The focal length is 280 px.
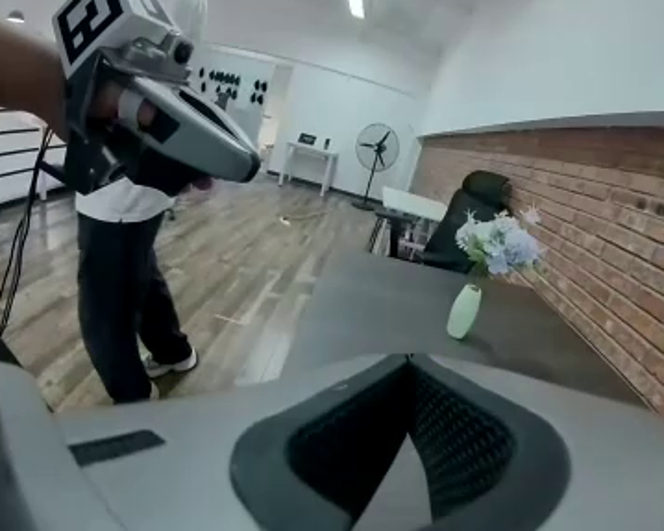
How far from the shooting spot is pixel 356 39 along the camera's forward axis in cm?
377.1

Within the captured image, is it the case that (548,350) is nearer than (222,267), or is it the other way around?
(548,350)

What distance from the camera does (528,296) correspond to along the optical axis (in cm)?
85.3

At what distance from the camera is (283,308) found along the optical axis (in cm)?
185.9

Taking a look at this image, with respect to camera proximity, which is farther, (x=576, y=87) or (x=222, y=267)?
(x=222, y=267)

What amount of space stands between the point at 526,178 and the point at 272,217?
274.0 cm

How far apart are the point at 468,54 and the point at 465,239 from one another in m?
2.771

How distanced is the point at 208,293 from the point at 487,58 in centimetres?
260.0

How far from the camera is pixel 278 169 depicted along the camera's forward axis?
4.893 metres

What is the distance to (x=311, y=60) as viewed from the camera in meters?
4.051

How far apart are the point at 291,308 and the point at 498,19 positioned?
2694 millimetres

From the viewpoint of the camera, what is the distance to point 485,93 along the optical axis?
147.6 centimetres

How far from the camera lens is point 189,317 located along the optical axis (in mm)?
1608

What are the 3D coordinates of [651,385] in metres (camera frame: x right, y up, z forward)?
(0.706, -0.335, 0.371)

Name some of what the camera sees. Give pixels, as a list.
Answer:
- white shirt [128, 202]

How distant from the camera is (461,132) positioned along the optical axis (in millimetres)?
2034

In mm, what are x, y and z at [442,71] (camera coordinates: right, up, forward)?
(1443, 2762, 3153)

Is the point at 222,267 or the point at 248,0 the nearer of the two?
the point at 222,267
